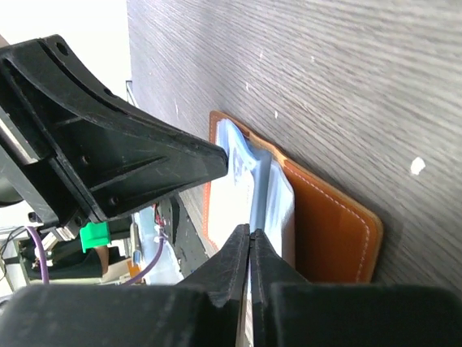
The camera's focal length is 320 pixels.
Question: Where is the brown card holder at x=338, y=235 left-right relative to the gripper fingers, and how far?
Answer: Just about 3.5 cm to the right.

